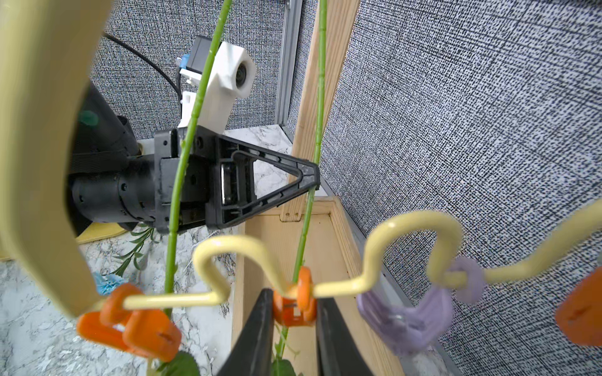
1. tool tip to the stem located at 187,143, distance please
About 103 mm from the stem located at 187,143.
2. Where is the orange clip located at 283,306 left-right relative to the gripper fingers, and how far?
Approximately 5 mm left.
